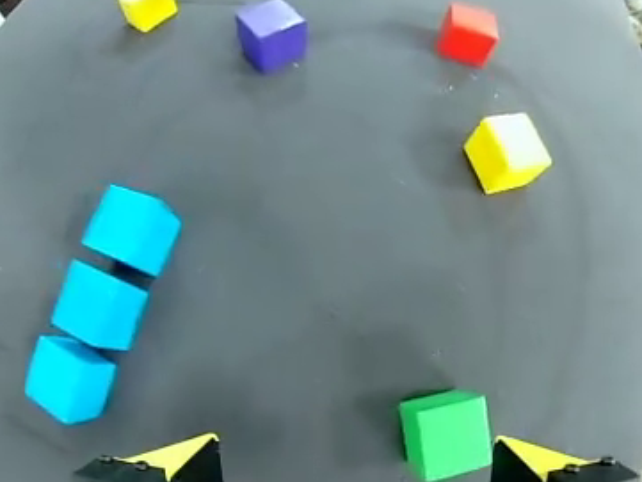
Is it the green cube at (x=445, y=433) or pixel (x=260, y=358) that's closer to the camera? Tell me briefly.
It looks like the green cube at (x=445, y=433) is nearer.
How far does pixel (x=280, y=257) lie from the point of view of this shot, in m? Tell me briefly.
It's roughly 0.174 meters from the lens.
Who is nearer to the camera, pixel (x=290, y=257) or pixel (x=593, y=159)? Tell me briefly.
pixel (x=290, y=257)
what is distance of pixel (x=89, y=111) to the camera
Give it in m. Tell me briefly.
Around 0.204 meters.
How far away does pixel (x=132, y=221) sit from the point where this was shot, in m? Tell me briefly.
Estimated at 0.148 meters.
Estimate depth: pixel (x=463, y=267). Give it in m. Tell me briefly.
0.175 meters from the camera.
Please estimate how far the green cube at (x=445, y=433) lies from pixel (x=260, y=358). Give it in m. Tell me briefly.
About 0.086 meters.
